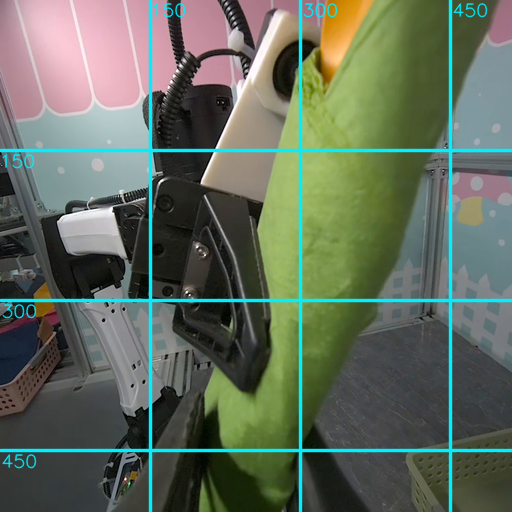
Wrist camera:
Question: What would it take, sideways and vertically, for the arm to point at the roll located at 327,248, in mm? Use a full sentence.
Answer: Before approaching the roll located at 327,248, the arm must first move 19 mm to the right and 60 mm up.

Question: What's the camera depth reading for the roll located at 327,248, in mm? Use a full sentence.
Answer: Along the camera's viewing axis, the roll located at 327,248 is 60 mm out.

